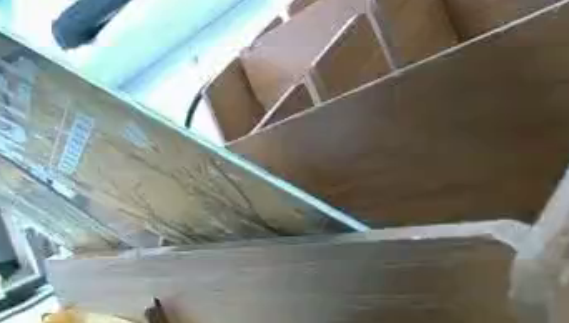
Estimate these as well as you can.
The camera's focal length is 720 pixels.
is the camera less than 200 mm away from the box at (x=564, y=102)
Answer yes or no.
Yes
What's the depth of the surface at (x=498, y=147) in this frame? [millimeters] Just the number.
99
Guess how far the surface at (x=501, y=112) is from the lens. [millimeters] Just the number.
96
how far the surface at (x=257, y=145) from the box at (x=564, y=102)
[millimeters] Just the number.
66
